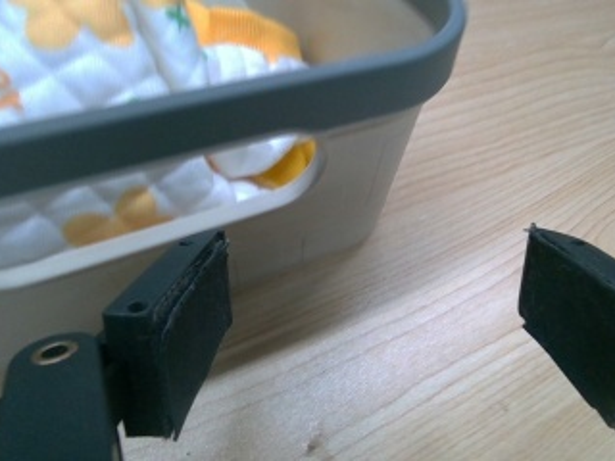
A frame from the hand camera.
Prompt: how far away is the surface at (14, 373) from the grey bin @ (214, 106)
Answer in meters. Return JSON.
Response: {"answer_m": 0.054}

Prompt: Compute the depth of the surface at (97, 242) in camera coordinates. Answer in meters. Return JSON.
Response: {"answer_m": 0.106}

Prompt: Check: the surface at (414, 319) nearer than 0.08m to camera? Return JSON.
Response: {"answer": false}

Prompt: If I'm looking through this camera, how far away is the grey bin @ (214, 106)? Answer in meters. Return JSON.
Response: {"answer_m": 0.082}

